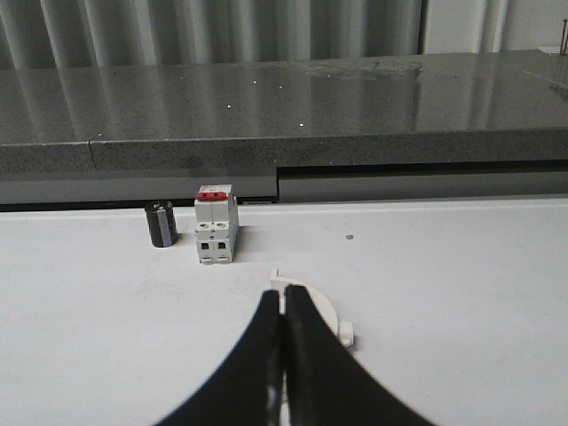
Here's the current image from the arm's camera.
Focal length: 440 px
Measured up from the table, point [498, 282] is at 0.0 inches.
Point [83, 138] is 3.9 inches above the table.
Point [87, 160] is 2.9 inches above the table.
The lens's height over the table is 10.4 inches.
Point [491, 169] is 1.4 inches above the table.
